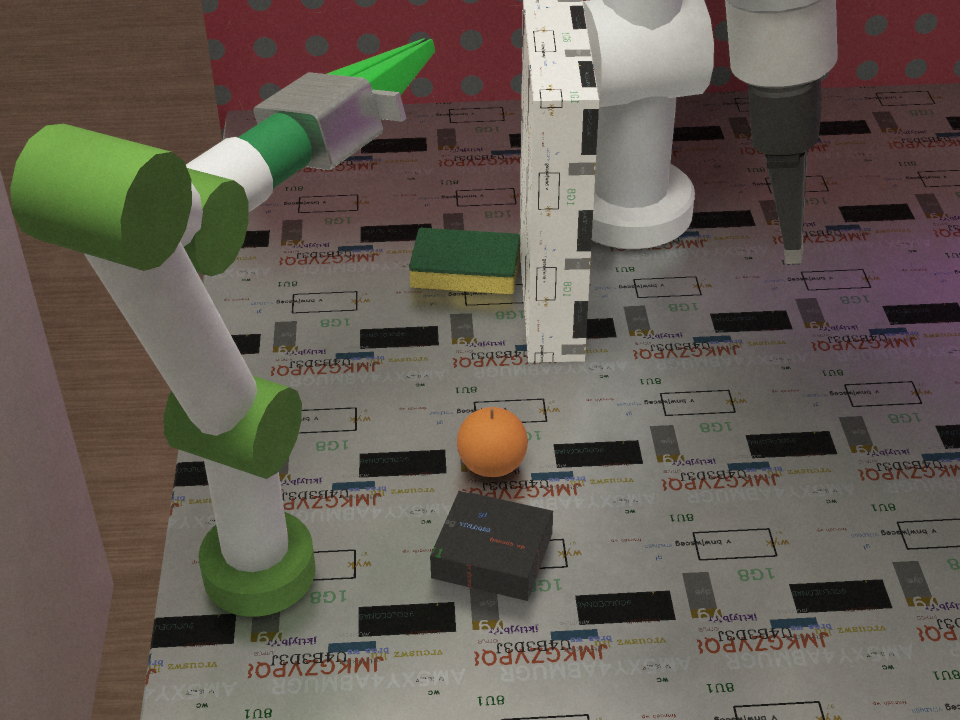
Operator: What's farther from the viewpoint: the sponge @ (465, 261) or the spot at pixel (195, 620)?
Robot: sponge @ (465, 261)
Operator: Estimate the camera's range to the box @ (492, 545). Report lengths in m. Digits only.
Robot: 1.12
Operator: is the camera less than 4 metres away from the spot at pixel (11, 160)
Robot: Yes
